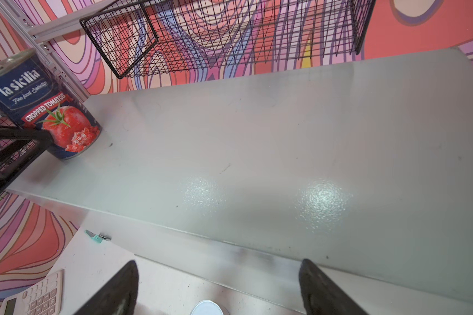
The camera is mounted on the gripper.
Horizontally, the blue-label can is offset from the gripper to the left.
